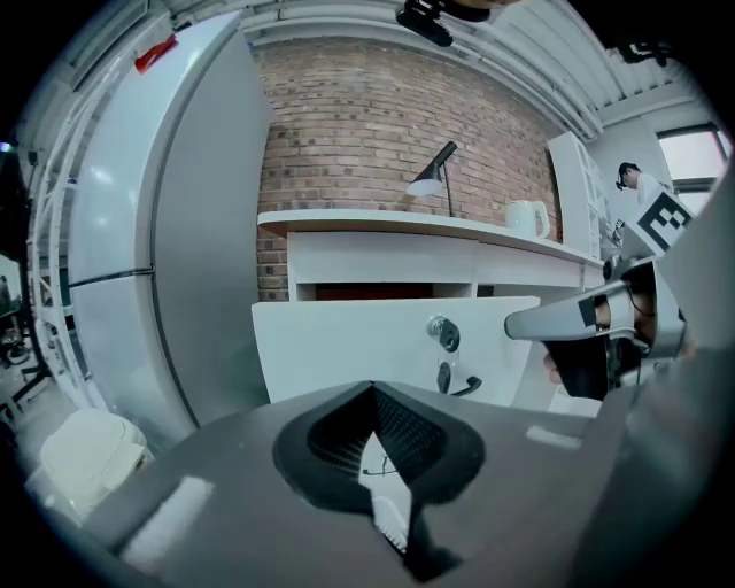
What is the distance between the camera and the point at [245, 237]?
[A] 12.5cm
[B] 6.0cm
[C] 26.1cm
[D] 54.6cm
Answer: [D] 54.6cm
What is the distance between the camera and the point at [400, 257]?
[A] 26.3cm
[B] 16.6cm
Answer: [A] 26.3cm
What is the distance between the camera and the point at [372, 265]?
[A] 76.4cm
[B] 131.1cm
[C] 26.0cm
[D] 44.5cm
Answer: [C] 26.0cm
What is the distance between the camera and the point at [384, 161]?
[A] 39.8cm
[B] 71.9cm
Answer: [B] 71.9cm
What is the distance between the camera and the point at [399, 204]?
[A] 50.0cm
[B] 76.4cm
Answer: [B] 76.4cm
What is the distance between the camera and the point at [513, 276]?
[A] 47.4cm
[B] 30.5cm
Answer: [B] 30.5cm
